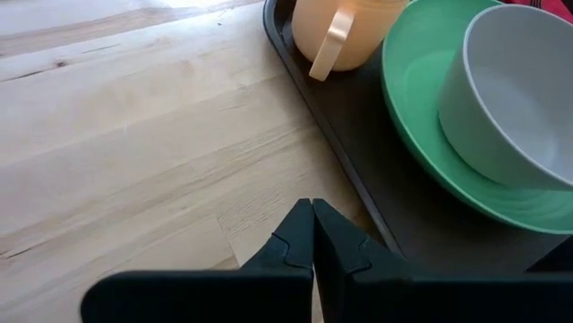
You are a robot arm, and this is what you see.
Tell me the distance between the camera and point <195, 116>. Measure in centimeters. Number only.
23
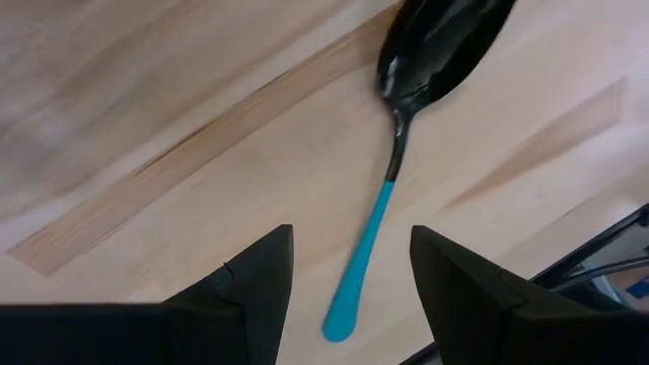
Tell me the distance between the camera and point <140, 275>. Measure in centimeters. Number only.
14
